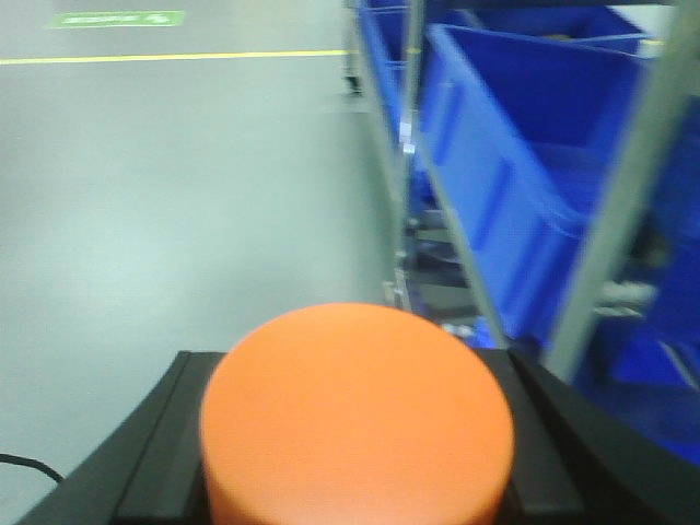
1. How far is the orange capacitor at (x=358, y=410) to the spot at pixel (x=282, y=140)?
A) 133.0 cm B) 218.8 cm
B) 218.8 cm
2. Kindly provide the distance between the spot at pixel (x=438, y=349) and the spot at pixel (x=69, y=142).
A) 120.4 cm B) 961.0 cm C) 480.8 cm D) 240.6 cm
D) 240.6 cm
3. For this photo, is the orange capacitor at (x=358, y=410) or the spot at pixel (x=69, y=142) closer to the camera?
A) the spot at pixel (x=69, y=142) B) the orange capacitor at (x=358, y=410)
B) the orange capacitor at (x=358, y=410)
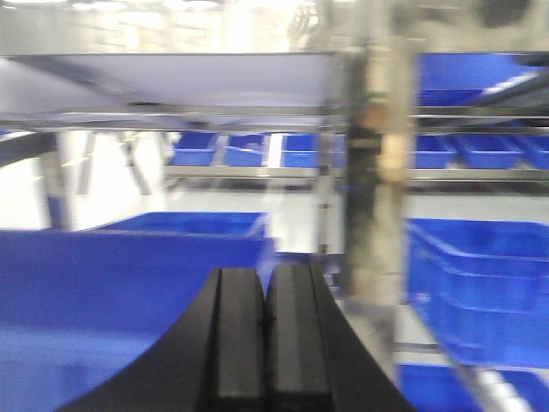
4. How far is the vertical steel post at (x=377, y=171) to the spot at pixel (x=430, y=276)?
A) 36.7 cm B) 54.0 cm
B) 54.0 cm
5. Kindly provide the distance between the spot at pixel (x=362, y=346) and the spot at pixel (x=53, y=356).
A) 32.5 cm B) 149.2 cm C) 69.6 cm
A) 32.5 cm
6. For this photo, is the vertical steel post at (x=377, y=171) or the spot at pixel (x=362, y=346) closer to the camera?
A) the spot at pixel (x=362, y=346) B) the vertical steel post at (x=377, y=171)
A) the spot at pixel (x=362, y=346)
